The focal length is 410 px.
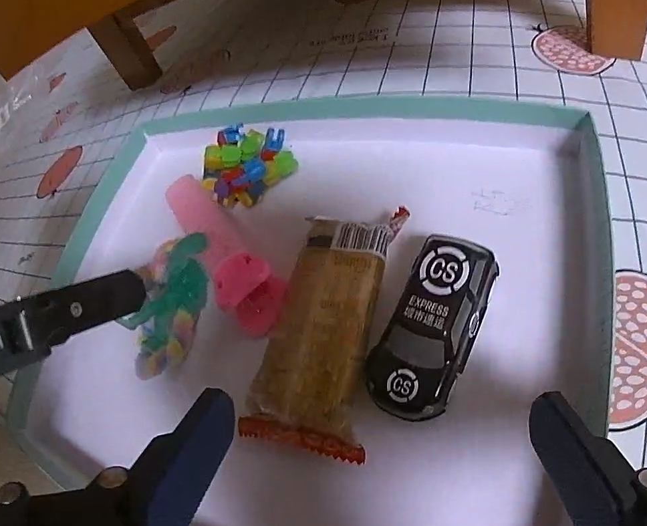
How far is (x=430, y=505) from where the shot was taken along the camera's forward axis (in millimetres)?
133

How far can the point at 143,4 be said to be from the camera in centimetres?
29.2

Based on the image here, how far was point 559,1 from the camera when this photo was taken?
0.259 metres

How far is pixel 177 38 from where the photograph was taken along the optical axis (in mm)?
432

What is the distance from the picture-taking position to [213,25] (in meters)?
0.413

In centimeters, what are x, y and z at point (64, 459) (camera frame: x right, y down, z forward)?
(-16.6, 11.7, 19.7)

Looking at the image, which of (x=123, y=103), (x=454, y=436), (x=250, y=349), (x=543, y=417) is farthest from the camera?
(x=123, y=103)

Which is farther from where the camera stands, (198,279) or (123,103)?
(123,103)

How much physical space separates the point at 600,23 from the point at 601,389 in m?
0.240

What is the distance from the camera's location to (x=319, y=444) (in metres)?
0.144

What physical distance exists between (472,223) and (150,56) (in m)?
0.369

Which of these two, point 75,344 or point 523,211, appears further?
point 75,344

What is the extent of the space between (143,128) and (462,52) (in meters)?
0.240

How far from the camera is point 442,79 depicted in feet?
0.795

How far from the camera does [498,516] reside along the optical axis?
0.122 metres

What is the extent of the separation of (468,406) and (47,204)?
40.8 centimetres

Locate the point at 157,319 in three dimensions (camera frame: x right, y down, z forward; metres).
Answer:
(-0.082, 0.027, 0.190)

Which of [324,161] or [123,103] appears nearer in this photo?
[324,161]

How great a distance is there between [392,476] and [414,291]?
0.241 feet

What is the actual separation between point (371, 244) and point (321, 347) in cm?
4.5

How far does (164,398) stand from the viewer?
7.63 inches

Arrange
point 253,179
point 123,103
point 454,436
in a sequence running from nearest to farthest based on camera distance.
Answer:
point 454,436 < point 253,179 < point 123,103

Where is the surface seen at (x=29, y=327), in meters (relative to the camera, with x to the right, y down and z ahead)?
(-0.118, 0.024, 0.131)
